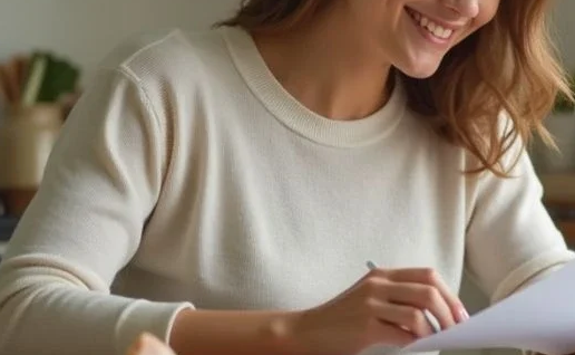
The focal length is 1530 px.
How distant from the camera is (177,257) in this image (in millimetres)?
1849

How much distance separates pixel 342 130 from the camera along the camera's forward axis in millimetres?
1941

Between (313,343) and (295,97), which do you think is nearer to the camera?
(313,343)

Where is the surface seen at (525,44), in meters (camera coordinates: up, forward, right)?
(0.17, 1.99, 0.31)

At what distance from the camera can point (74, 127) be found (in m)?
1.76

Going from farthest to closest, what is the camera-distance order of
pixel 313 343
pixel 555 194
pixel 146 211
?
pixel 555 194, pixel 146 211, pixel 313 343

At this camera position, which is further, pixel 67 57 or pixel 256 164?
pixel 67 57

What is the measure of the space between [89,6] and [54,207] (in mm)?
2484

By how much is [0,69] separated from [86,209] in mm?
2315

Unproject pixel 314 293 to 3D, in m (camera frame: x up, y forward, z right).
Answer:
(-0.14, 1.87, 0.03)

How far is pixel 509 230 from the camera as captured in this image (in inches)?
79.9

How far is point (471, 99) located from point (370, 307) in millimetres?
665

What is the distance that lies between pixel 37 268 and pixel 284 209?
0.37m

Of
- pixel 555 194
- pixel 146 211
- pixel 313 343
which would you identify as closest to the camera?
pixel 313 343

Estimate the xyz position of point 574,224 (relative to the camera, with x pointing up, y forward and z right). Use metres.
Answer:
(-0.11, 3.46, 0.65)

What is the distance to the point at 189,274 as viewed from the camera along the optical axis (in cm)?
184

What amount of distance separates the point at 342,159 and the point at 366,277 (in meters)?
0.52

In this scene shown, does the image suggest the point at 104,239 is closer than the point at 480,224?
Yes

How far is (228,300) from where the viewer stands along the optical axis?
1.84 meters

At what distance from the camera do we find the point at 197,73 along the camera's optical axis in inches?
73.5

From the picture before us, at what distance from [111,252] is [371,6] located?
0.44 metres

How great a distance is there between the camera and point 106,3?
13.5 ft

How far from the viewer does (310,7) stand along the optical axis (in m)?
1.94
